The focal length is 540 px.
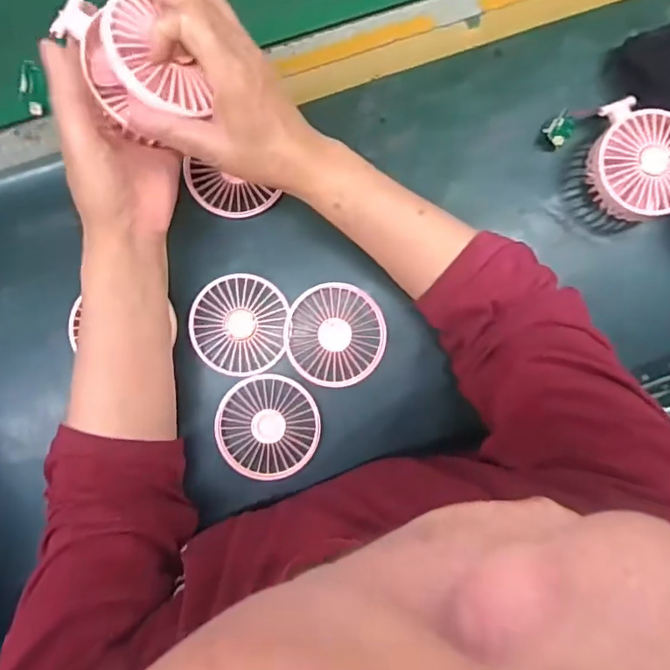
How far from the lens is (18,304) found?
47.9cm

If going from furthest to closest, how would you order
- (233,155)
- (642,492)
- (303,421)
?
(303,421) > (233,155) > (642,492)

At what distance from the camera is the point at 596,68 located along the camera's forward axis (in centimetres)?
49.6

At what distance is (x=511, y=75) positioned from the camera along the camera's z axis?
1.586 ft

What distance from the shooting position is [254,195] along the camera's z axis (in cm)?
47.1

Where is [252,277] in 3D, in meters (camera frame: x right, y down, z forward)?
(-0.072, -0.050, 0.473)

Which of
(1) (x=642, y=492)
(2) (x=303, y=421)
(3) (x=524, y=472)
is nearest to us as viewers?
(1) (x=642, y=492)

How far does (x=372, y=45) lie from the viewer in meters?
0.483

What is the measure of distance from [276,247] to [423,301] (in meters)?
0.144

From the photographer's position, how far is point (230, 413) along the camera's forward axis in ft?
1.559

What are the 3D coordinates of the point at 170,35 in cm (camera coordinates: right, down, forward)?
(-9.8, -17.7, 32.0)

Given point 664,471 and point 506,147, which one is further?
point 506,147

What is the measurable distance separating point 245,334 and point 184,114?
0.612 ft

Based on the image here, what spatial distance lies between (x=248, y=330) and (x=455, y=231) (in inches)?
7.53

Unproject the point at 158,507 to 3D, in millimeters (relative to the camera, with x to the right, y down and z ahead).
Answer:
(-136, 134, 419)

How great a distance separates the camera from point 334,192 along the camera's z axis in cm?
38.4

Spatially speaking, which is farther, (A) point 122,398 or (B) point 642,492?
(A) point 122,398

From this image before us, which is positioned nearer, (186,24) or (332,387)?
(186,24)

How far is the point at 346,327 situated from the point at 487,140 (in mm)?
208

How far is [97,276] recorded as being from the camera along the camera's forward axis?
1.213 feet

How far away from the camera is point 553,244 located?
49.1 cm

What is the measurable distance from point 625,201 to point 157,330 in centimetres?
39.2

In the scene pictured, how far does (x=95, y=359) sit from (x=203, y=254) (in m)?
0.143
